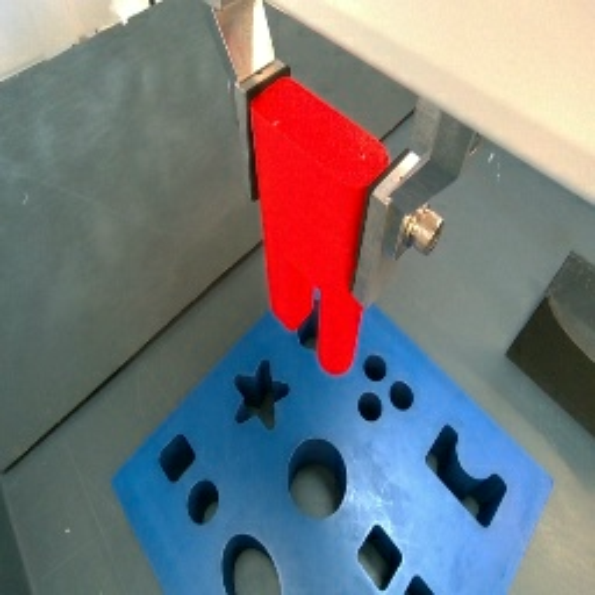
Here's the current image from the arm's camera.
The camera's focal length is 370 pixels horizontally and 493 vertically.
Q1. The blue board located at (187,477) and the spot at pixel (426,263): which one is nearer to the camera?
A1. The blue board located at (187,477).

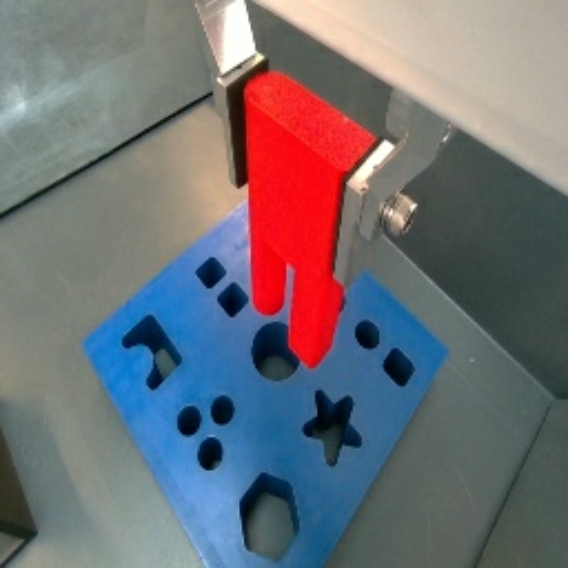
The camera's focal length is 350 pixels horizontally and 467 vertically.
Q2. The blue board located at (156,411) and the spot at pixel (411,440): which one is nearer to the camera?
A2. The blue board located at (156,411).

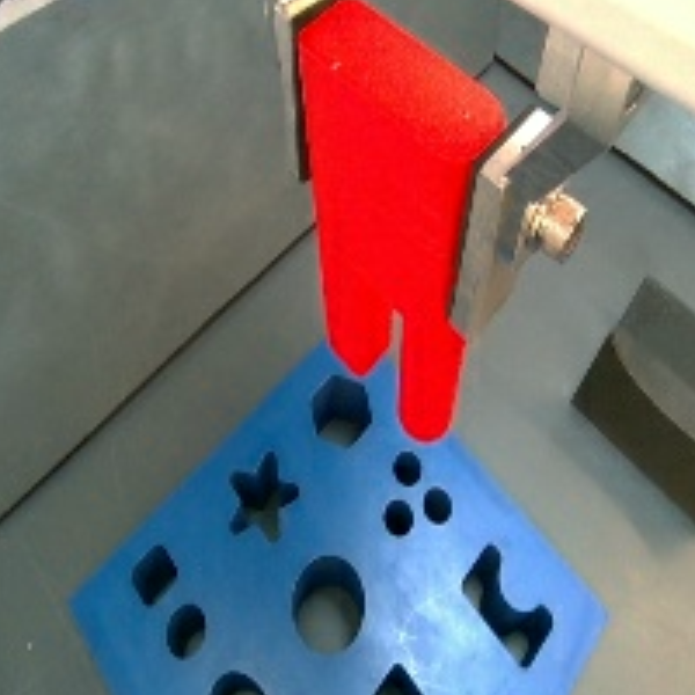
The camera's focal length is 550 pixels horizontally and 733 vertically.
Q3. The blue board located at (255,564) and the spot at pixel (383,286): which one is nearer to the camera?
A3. The spot at pixel (383,286).

